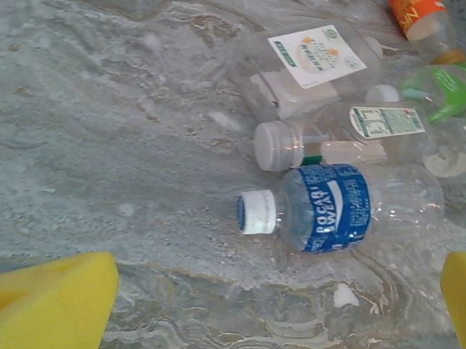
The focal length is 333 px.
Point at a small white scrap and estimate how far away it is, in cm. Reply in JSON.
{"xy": [345, 295], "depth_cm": 26.1}
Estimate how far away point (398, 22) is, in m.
0.475
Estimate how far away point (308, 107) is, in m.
0.281
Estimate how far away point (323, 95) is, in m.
0.289
